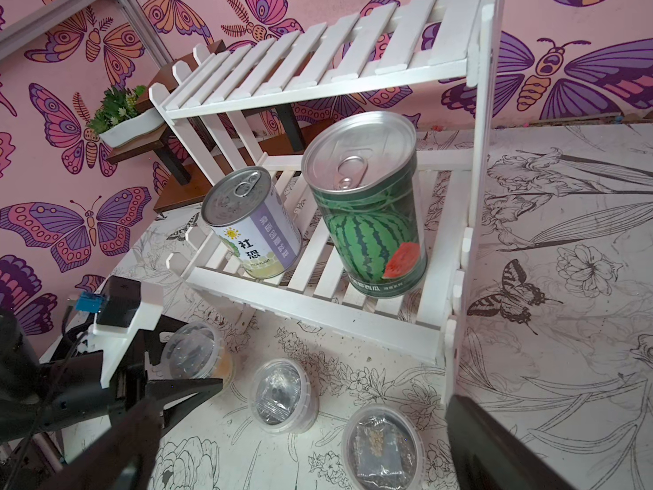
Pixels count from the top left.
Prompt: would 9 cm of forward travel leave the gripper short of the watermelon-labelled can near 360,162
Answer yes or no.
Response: Yes

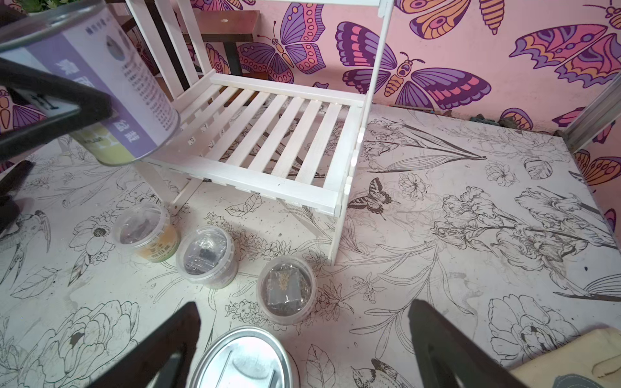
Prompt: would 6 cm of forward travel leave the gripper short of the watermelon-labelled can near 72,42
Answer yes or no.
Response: Yes

